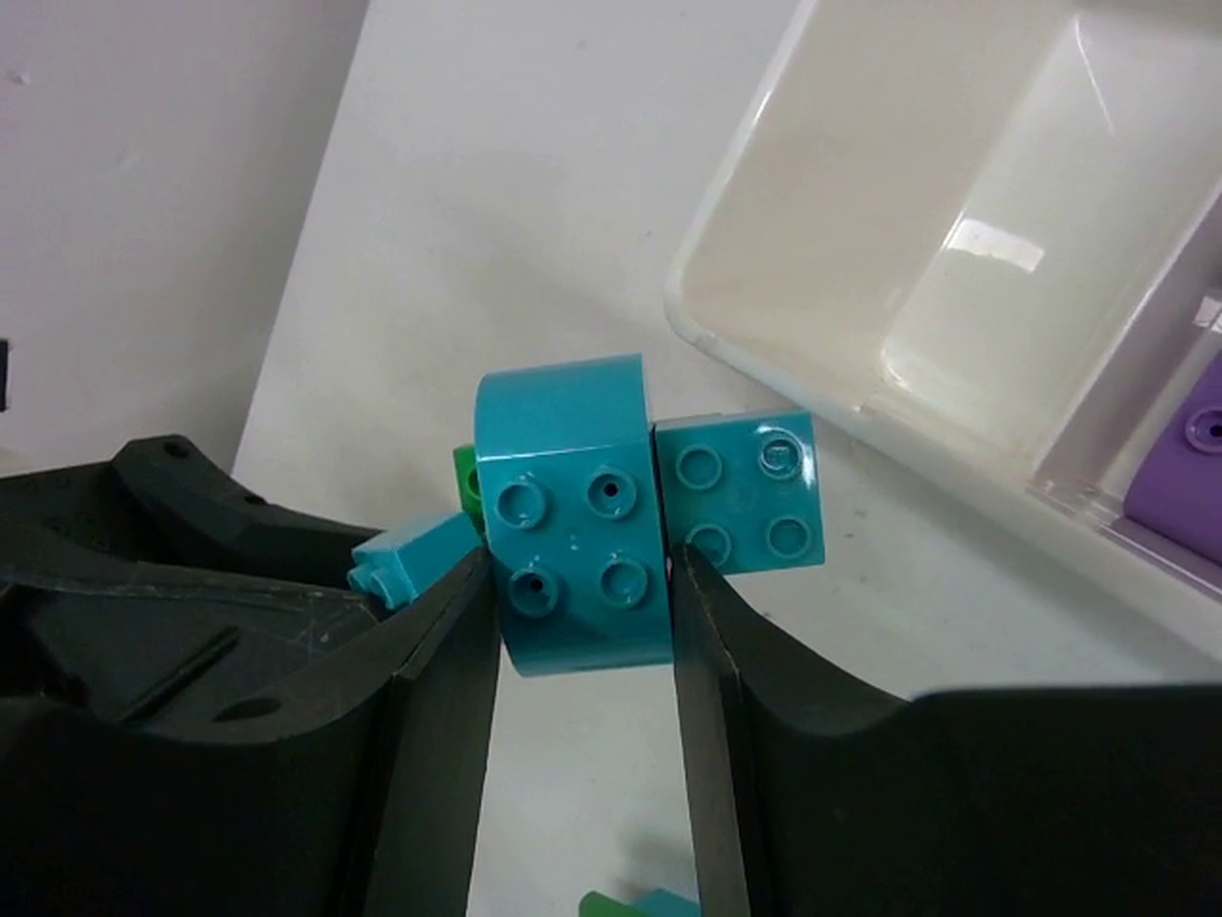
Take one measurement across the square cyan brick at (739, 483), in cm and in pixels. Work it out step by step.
Actual size ≈ 3.1 cm
Edges: (732, 418), (749, 571)
Size in pixels = √((749 − 732)² + (571 − 418)²) = 154 px
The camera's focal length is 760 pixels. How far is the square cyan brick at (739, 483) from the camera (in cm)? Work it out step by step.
Depth = focal length × actual size / size in pixels = 760 × 3.1 / 154 = 15.3 cm
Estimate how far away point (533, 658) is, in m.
0.139
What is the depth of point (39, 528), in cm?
18.3
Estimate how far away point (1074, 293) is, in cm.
20.3
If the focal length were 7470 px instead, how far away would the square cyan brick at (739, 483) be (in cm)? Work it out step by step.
Depth = focal length × actual size / size in pixels = 7470 × 3.1 / 154 = 150.4 cm
